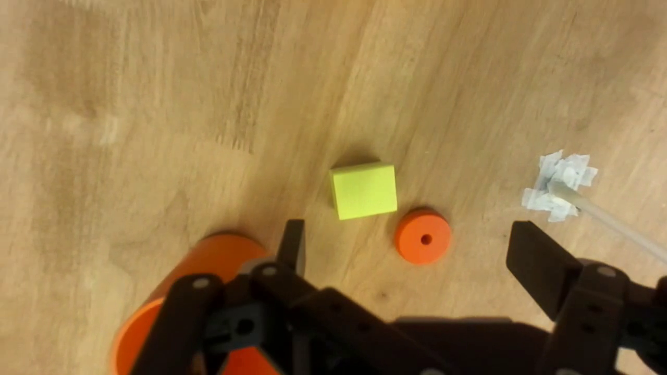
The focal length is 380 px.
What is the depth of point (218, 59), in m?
0.209
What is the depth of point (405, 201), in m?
0.248
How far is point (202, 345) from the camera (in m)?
0.088
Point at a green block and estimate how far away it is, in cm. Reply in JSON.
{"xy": [362, 183], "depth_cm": 21.1}
